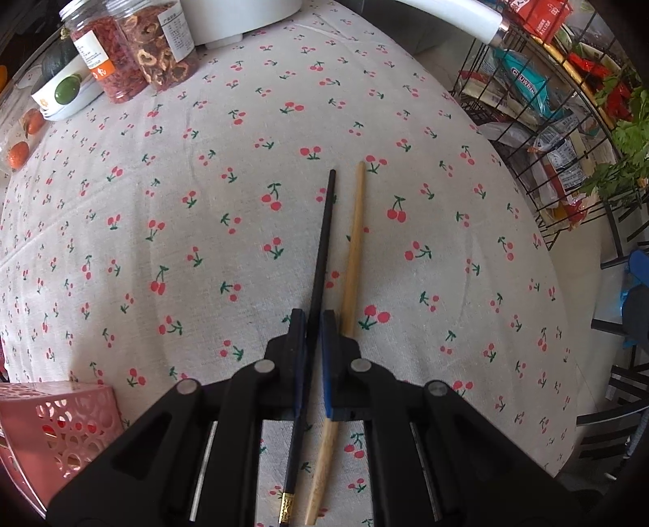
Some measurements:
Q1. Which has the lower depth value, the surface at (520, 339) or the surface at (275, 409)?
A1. The surface at (275, 409).

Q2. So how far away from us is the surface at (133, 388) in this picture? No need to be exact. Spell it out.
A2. Eleven centimetres.

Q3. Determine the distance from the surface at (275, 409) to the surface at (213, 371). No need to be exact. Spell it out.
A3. Seven centimetres.

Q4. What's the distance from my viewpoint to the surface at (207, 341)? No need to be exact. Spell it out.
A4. Twelve centimetres.

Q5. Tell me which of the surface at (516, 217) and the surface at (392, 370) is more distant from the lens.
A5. The surface at (516, 217).

